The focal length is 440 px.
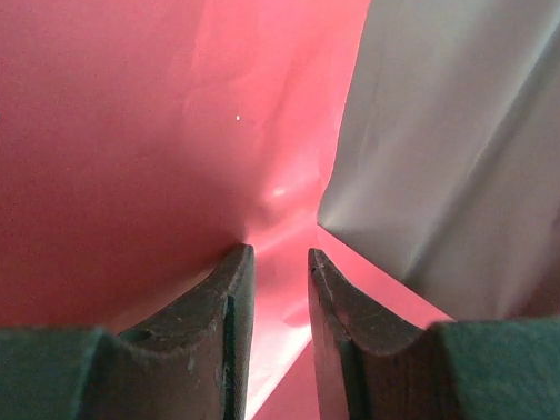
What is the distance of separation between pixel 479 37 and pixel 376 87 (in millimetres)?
73

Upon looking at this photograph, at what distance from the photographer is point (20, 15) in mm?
73

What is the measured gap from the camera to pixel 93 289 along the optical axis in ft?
0.364

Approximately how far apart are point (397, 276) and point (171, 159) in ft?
0.536

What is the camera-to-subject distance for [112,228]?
0.106m

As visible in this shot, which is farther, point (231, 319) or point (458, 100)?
point (458, 100)

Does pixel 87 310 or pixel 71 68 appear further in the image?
pixel 87 310

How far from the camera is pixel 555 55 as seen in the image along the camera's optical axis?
261mm

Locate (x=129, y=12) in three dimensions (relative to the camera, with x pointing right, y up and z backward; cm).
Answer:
(-3.0, 3.9, -8.5)

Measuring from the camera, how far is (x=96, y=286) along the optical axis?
0.363ft

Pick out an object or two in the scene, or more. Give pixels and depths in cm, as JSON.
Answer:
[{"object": "paper", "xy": [91, 99], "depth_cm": 8.8}]

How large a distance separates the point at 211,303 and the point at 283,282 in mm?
67

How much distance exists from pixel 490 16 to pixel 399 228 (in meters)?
0.106

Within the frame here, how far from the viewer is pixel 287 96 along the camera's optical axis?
12.4 cm

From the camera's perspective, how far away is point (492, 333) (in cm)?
3.8

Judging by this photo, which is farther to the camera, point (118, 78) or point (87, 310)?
point (87, 310)

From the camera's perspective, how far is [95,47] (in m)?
0.083

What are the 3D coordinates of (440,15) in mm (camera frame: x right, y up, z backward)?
(62, 75, -165)
